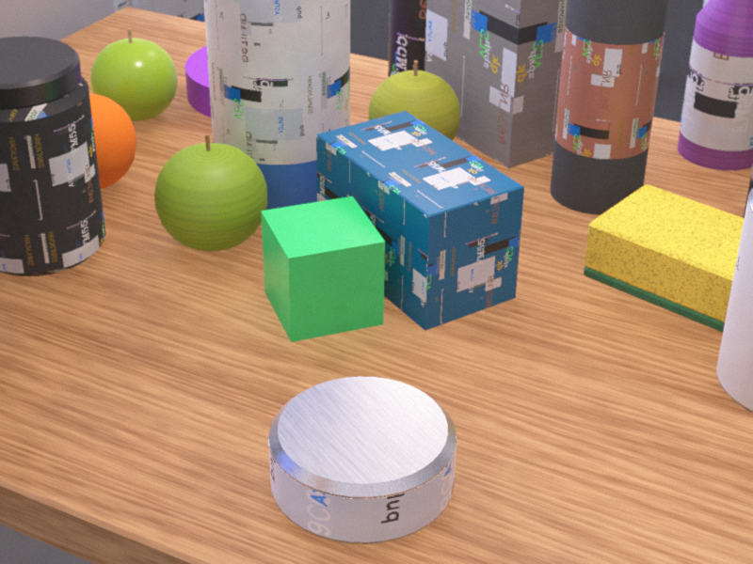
- When you look at this picture and think about how far things are from the camera, which would you say is nearer, the block at column 323, row 268 or point column 582, row 175? Answer in JSON.
- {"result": "block at column 323, row 268"}
- When you look at this picture and think about how far things are from the camera, which would you say is nearer, the can at column 362, row 460 or the sponge at column 667, row 253? Answer in JSON.
- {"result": "can"}
- When you look at this picture and think about how far things are from the camera, which would you say is nearer, point column 692, row 430 or point column 498, row 50? Answer in JSON.
- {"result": "point column 692, row 430"}
